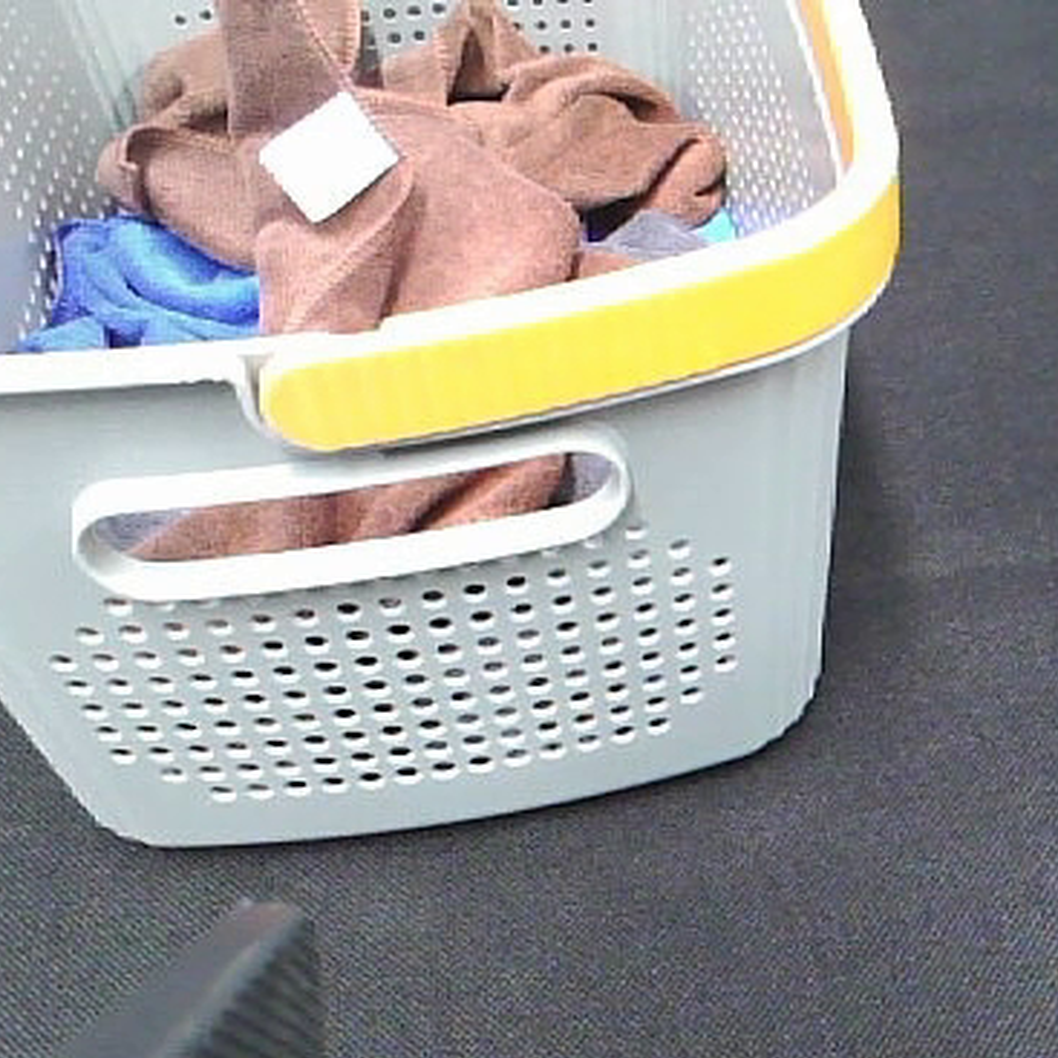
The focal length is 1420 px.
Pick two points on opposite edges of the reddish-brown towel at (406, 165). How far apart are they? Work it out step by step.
Actual size ≈ 22.0 cm
Edges: (99, 165), (722, 165)
Apparent size = 722 - 99 = 623 px
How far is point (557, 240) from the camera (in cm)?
44.5
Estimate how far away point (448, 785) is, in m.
0.41
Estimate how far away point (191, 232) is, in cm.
48.1
